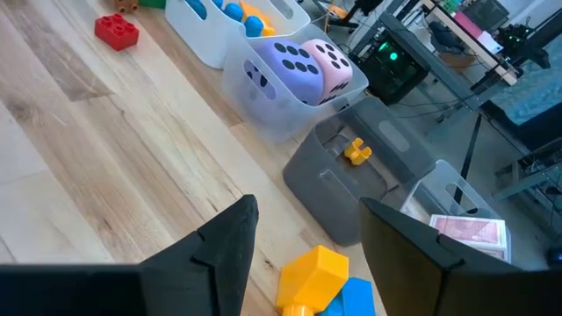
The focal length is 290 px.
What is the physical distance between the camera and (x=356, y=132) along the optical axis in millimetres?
462

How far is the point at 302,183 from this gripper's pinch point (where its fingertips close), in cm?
21.8

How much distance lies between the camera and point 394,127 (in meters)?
0.429

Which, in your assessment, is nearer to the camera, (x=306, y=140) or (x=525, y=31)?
(x=306, y=140)

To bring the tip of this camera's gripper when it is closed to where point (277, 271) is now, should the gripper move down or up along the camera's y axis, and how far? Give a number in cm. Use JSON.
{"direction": "down", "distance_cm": 9.0}

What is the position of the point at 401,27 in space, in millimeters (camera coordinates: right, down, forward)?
(1174, -1281, 2758)

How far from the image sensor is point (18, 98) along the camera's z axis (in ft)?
0.792

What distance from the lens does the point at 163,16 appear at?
1.339ft

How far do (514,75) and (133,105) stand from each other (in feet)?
10.053

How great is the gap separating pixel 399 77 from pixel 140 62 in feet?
9.168

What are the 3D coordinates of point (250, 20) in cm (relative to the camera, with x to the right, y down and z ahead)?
(-4.3, -19.8, 40.7)

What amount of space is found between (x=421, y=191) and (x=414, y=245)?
17.34 inches

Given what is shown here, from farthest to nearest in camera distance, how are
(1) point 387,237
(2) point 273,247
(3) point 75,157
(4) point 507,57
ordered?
(4) point 507,57 → (2) point 273,247 → (3) point 75,157 → (1) point 387,237

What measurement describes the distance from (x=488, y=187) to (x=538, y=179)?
0.415 meters

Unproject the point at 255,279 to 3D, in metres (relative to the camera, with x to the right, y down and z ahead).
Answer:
(-0.023, 0.109, 0.259)

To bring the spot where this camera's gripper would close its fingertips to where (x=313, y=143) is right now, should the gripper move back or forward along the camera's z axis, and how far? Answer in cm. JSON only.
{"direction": "forward", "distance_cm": 18.6}

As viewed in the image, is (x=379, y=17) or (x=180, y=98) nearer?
(x=180, y=98)

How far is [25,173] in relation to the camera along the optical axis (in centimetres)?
21.3

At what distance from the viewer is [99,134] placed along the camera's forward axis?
260 millimetres

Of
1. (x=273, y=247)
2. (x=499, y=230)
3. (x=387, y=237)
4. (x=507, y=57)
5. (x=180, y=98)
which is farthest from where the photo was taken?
(x=507, y=57)

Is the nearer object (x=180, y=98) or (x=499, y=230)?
(x=180, y=98)

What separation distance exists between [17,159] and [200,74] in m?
0.220

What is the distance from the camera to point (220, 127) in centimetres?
34.4

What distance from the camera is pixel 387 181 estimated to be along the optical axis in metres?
0.455

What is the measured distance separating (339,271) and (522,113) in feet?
19.068

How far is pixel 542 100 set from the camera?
4368mm

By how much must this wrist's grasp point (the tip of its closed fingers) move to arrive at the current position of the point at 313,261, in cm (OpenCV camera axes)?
(1.6, 6.4, 12.3)
